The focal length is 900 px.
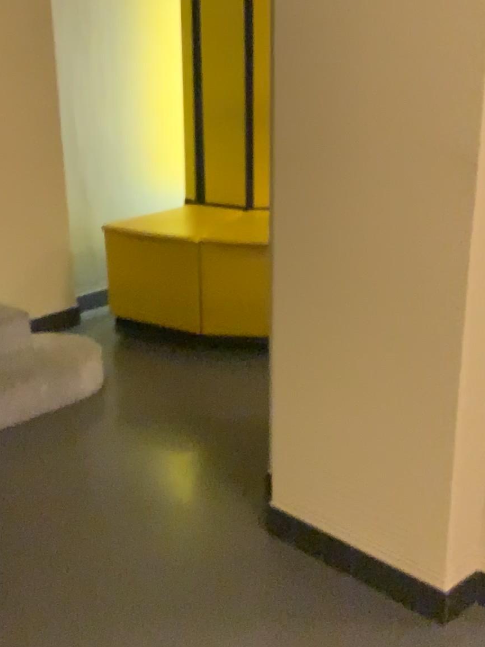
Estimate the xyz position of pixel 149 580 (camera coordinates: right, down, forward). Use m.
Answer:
(-0.24, 0.67, 2.33)

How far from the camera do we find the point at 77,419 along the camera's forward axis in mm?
3260

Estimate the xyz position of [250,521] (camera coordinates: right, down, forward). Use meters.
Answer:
(0.02, 0.57, 2.60)

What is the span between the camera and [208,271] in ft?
12.6

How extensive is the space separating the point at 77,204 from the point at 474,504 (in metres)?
2.71

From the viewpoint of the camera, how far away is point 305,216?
217 centimetres

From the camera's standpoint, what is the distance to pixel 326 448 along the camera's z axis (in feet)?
7.56

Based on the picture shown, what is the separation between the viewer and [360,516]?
7.51 ft

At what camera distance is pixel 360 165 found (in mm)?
2031

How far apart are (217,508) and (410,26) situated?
1.47 m

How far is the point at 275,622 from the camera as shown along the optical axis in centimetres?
217

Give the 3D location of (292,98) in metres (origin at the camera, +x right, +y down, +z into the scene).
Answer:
(0.11, -0.52, 2.10)

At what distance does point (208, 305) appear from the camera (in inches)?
153

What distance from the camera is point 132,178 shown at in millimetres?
4541
